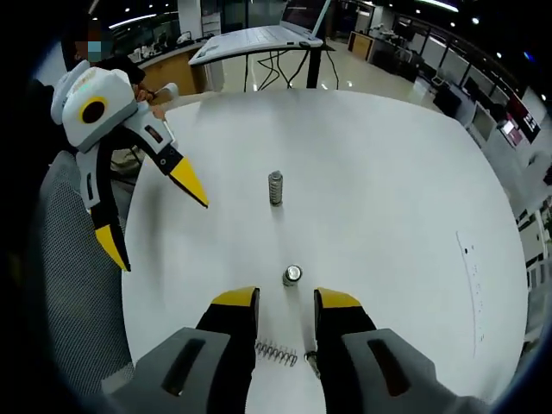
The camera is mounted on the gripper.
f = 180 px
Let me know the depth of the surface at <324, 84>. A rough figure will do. Roughly 1935mm.
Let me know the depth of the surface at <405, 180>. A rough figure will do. Roughly 272mm.
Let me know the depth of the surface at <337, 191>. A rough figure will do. Roughly 253mm.
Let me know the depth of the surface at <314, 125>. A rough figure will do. Roughly 322mm.
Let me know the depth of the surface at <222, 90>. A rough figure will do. Roughly 1790mm.
